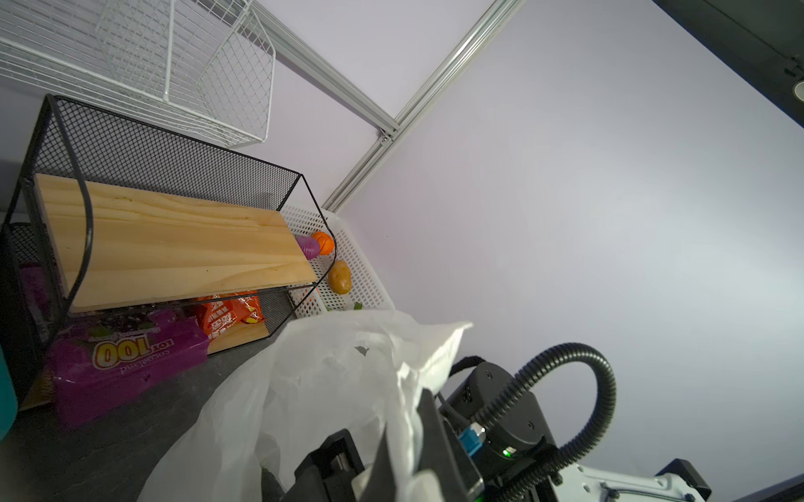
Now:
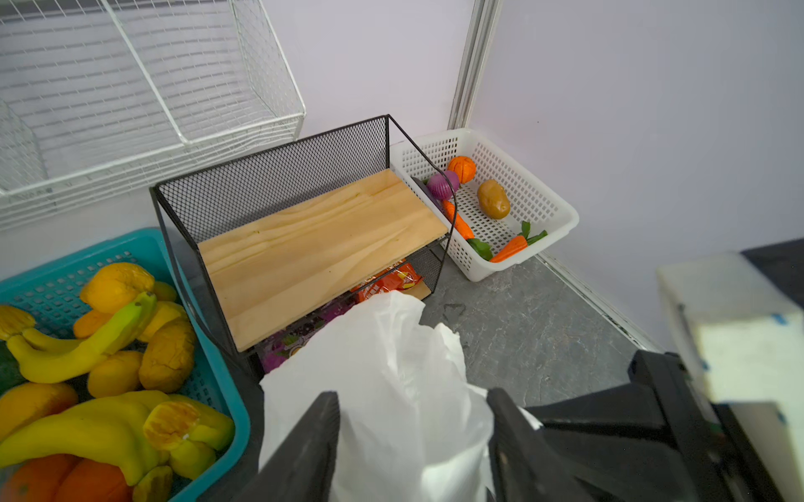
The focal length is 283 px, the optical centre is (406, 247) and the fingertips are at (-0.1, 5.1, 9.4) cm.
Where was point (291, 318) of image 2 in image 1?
[152, 298]
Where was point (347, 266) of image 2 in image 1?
[225, 273]
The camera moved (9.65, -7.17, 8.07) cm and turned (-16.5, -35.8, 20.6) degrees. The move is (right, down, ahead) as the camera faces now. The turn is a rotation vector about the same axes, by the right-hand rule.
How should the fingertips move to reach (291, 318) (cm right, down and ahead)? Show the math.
Same point in image 1: (152, 298)
Lens distortion: small
With the camera's turn undone = (152, 298) rotated by (16.5, 35.8, -20.6) degrees = (388, 249)
Disparity in x = 388 - 291 = 97 px
Pixels from centre = 388 - 406 = -18 px
Depth = (focal length * move right - pixels from centre * move ahead) / disparity = (283 * 9.65 - (-18) * 8.07) / 97 = (2730.95 - (-145.26)) / 97 = 2876.21 / 97 = 29.7 cm
Right of the camera ≈ -12.2 cm
Down from the camera ≈ 7.1 cm
From the fingertips = (right, down, depth) - fingertips = (-12.2, 7.1, 29.7) - (-0.1, 5.1, 9.4) = (-12.1, 2.0, 20.3) cm
Between the fingers? no
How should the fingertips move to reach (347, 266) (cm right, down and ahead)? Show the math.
Same point in image 1: (225, 273)
Lens distortion: small
With the camera's turn undone = (225, 273) rotated by (16.5, 35.8, -20.6) degrees = (423, 216)
Disparity in x = 423 - 347 = 76 px
Pixels from centre = 423 - 406 = 17 px
Depth = (focal length * move right - pixels from centre * move ahead) / disparity = (283 * 9.65 - 17 * 8.07) / 76 = (2730.95 - 137.19) / 76 = 2593.76 / 76 = 34.1 cm
Right of the camera ≈ -7.1 cm
Down from the camera ≈ 2.1 cm
From the fingertips = (right, down, depth) - fingertips = (-7.1, 2.1, 34.1) - (-0.1, 5.1, 9.4) = (-7.0, -3.0, 24.7) cm
Between the fingers? no
